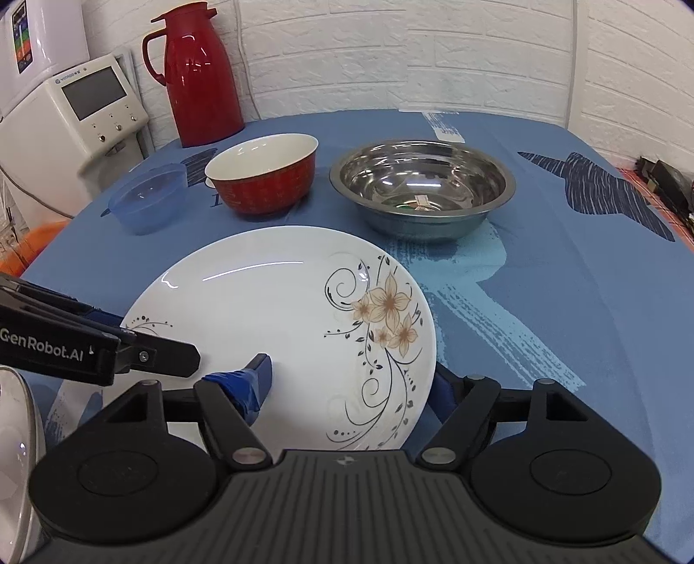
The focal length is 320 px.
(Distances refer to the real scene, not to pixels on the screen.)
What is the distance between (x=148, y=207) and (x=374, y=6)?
1.744 ft

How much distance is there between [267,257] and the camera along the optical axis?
19.3 cm

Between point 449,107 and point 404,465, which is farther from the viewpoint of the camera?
point 449,107

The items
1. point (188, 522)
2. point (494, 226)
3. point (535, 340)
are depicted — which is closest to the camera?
point (188, 522)

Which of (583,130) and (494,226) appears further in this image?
(583,130)

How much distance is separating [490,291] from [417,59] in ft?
1.742

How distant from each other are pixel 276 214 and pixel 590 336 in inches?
11.09

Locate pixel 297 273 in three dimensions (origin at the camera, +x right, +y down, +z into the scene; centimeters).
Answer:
(-2.9, -0.5, 18.8)

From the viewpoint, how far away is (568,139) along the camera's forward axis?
1.473 feet

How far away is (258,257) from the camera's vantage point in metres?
0.194

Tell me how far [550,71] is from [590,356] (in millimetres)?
622

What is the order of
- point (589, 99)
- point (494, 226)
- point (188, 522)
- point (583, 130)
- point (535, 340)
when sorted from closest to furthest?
point (188, 522)
point (535, 340)
point (494, 226)
point (589, 99)
point (583, 130)

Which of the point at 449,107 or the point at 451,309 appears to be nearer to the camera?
the point at 451,309

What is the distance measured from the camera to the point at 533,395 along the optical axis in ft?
0.245

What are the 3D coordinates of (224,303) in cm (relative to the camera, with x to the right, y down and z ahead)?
(-7.3, 1.2, 18.3)

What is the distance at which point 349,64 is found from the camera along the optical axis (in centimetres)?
53.0

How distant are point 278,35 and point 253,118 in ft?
0.652

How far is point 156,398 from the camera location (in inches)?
2.86

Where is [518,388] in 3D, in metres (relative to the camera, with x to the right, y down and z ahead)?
(0.093, 0.057, 0.152)

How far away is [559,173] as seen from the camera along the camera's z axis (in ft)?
1.098

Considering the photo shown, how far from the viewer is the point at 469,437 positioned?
6.2cm

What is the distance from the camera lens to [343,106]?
0.594 meters

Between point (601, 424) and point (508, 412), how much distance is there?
2.8 centimetres
